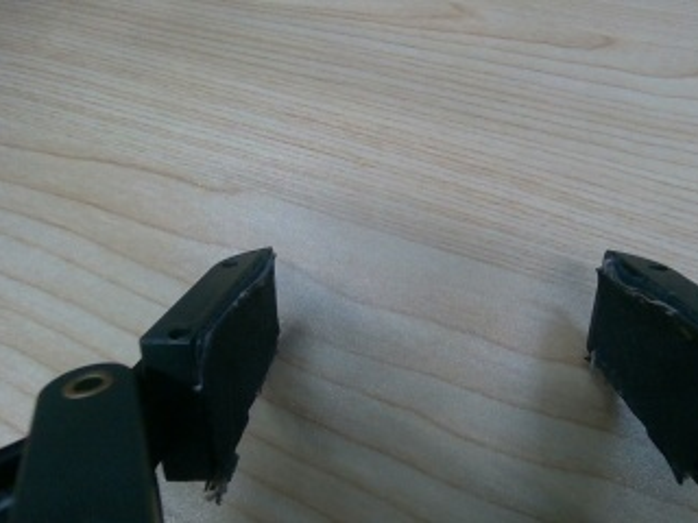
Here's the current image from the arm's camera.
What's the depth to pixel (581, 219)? 11.6 centimetres or so.
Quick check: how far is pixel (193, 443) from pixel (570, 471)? Estimated: 7.1 centimetres.
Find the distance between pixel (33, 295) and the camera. Roughly 11.7 centimetres.
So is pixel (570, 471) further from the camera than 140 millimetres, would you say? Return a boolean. False
